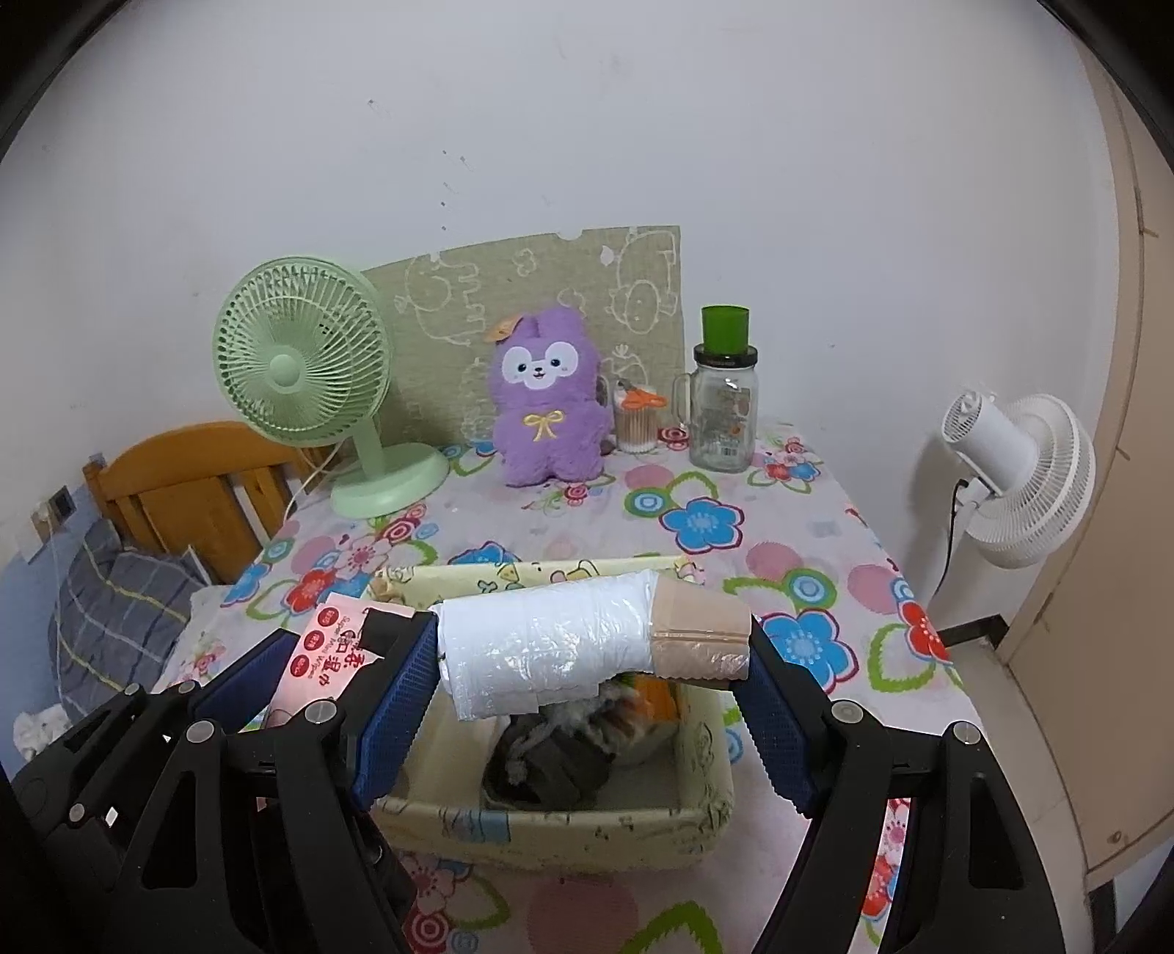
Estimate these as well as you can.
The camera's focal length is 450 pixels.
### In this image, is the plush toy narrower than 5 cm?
Nope

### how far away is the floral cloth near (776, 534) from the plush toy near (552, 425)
About 26.6 cm

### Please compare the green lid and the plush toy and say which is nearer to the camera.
The green lid

